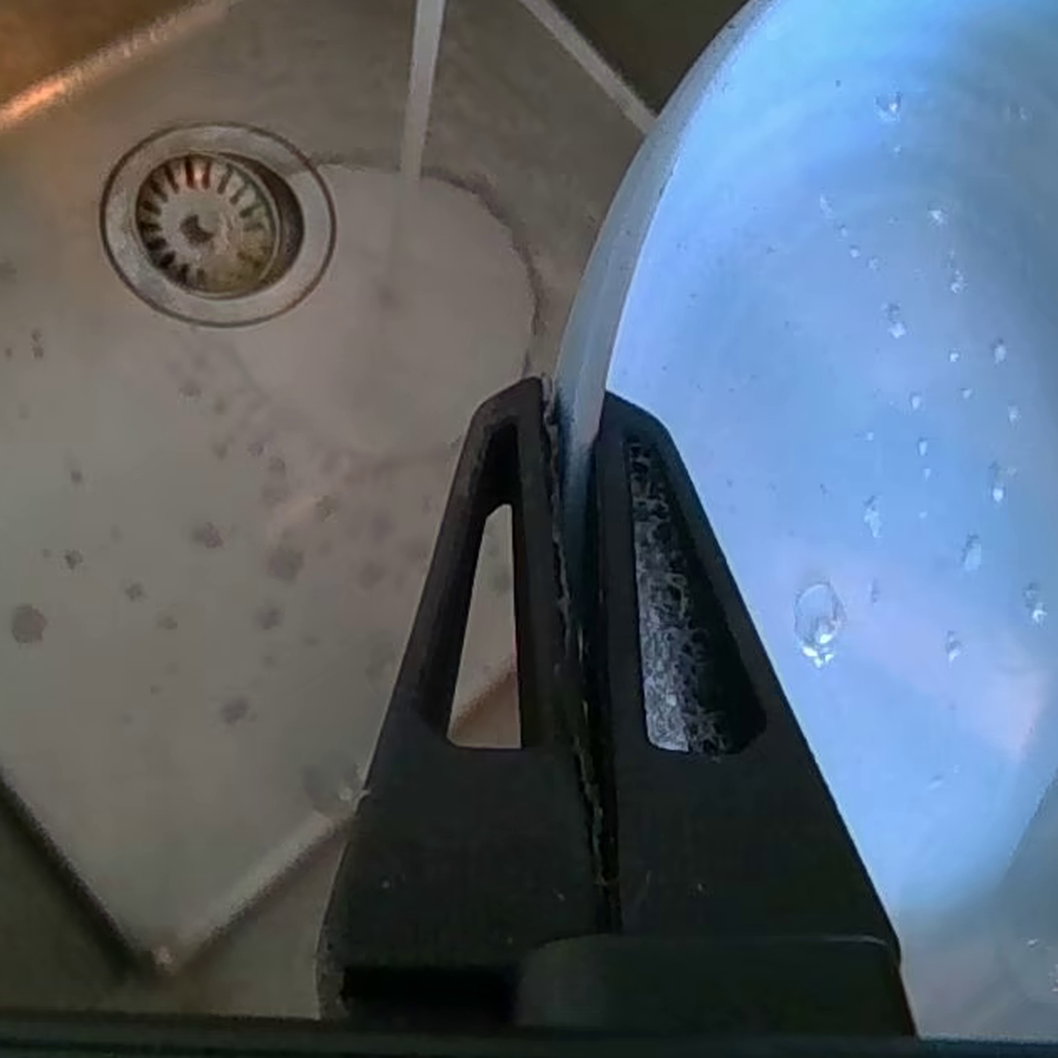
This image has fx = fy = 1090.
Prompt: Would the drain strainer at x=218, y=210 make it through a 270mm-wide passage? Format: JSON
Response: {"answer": true}

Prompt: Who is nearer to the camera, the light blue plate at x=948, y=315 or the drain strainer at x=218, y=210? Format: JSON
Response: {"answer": "light blue plate"}

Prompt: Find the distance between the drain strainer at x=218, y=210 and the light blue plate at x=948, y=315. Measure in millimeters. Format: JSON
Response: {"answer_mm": 475}

